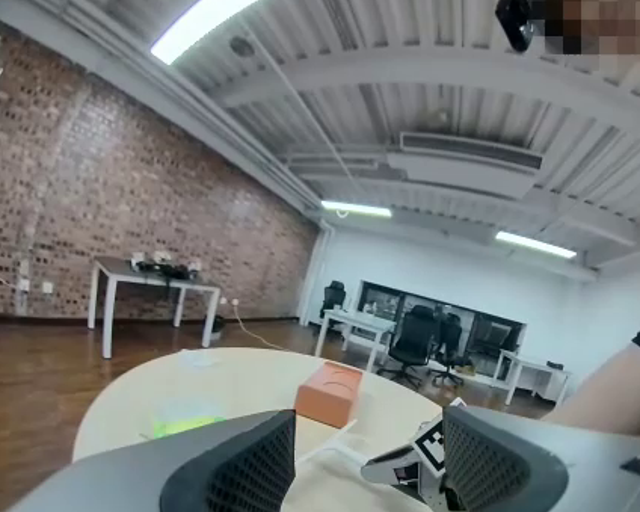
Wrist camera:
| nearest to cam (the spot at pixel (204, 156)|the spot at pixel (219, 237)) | spot at pixel (204, 156) |
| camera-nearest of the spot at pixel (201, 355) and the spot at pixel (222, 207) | spot at pixel (201, 355) |
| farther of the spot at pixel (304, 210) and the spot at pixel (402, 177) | spot at pixel (304, 210) |
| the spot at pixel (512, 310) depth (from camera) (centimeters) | 331 |
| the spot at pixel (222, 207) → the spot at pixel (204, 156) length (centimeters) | 73 |
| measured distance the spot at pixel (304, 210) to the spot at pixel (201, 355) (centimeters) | 437 |
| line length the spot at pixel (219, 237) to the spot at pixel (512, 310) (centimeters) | 526 |
